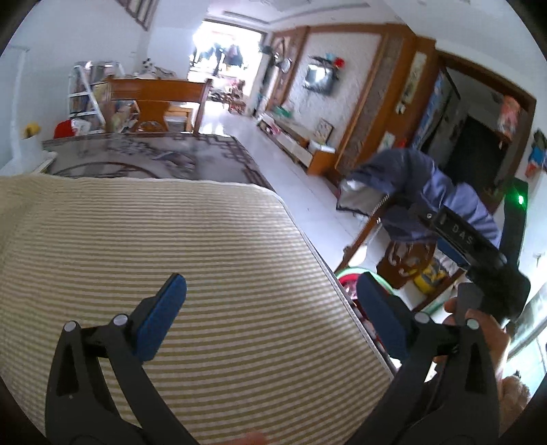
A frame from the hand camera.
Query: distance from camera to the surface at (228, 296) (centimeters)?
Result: 25.8
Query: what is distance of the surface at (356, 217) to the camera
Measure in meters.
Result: 2.186
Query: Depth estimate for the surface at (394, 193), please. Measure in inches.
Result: 23.9
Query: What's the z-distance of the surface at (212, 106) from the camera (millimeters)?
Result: 4452
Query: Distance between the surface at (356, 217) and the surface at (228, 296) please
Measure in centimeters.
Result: 216.7
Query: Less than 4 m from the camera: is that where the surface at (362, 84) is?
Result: yes
